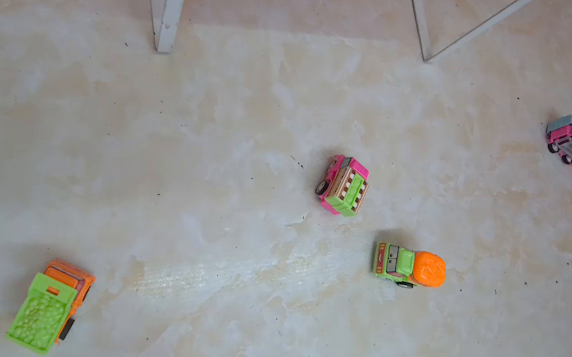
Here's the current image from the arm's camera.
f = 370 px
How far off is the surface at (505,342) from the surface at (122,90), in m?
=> 0.415 meters
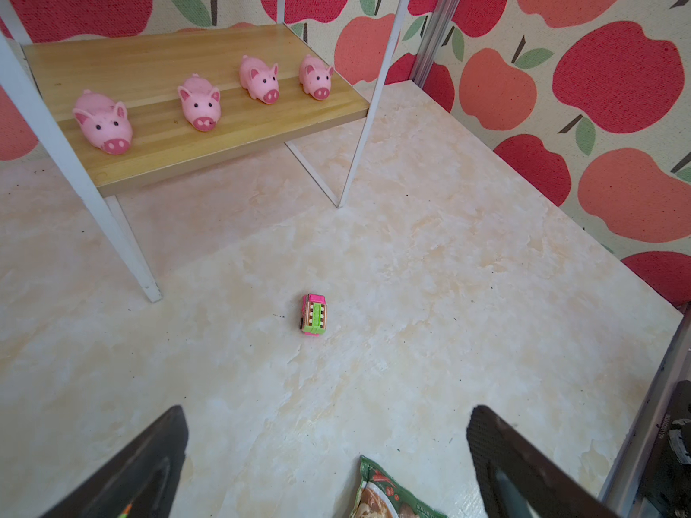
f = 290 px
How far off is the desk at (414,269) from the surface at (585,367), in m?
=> 0.263 meters
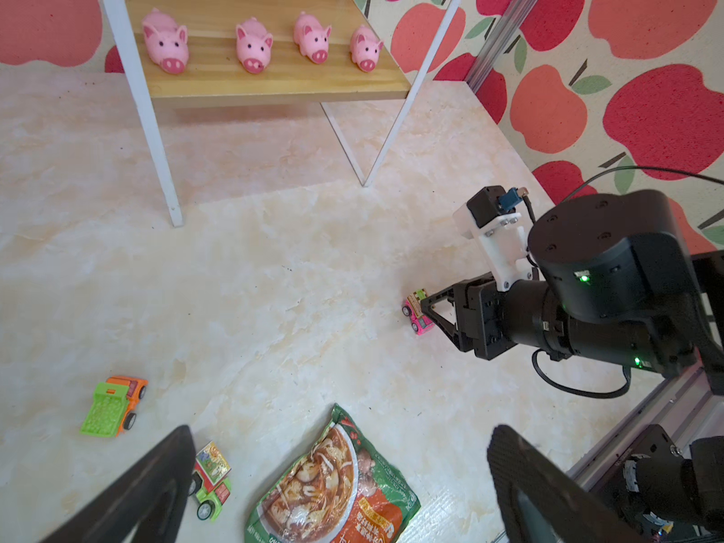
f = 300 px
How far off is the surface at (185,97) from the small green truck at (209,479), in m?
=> 0.302 meters
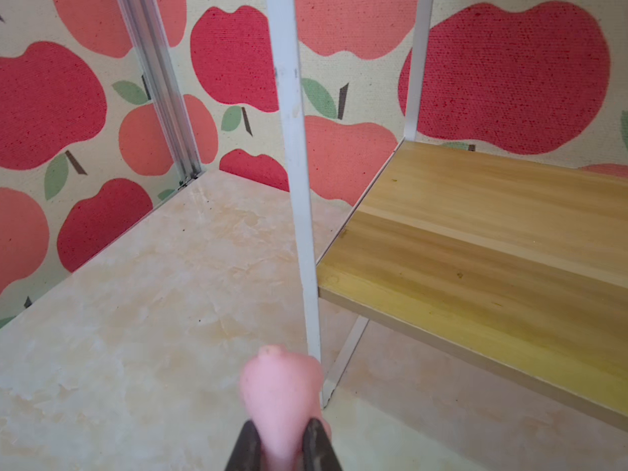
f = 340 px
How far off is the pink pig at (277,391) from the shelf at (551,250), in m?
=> 0.221 meters
